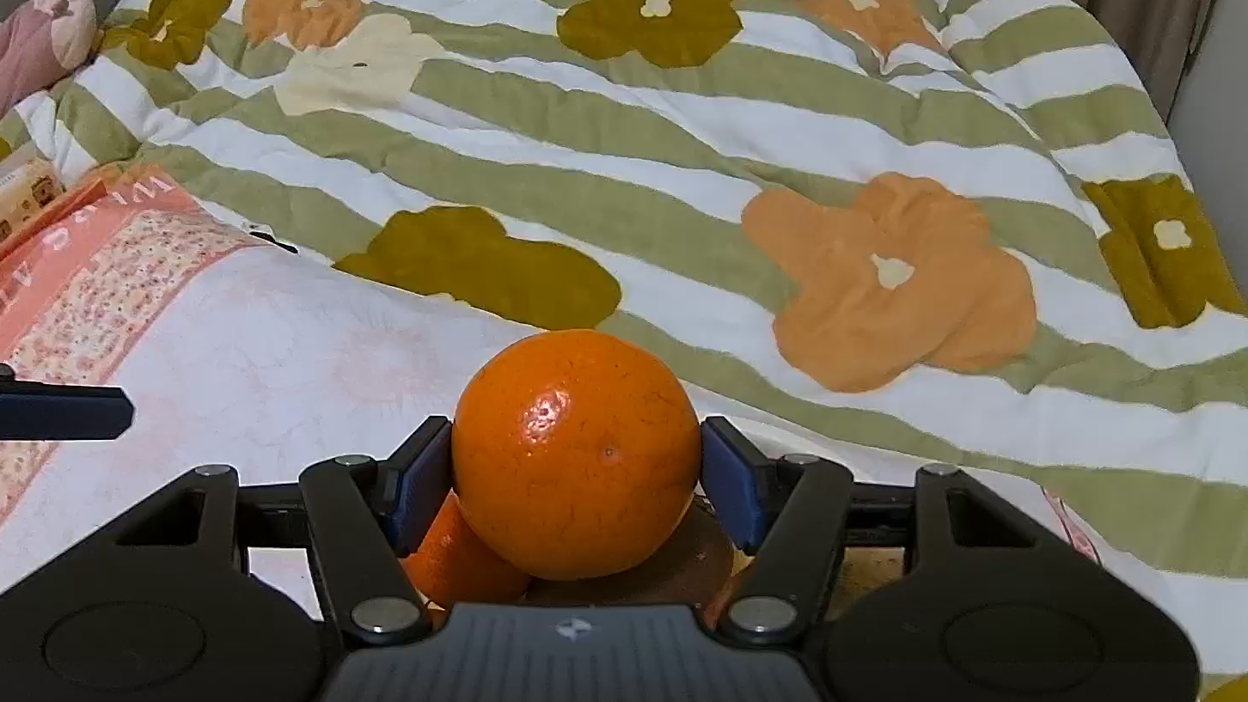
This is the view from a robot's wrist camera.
* **true width of the large orange at pixel (573, 432):** 5 centimeters
* **range to the pink soft toy at pixel (44, 40):** 73 centimeters
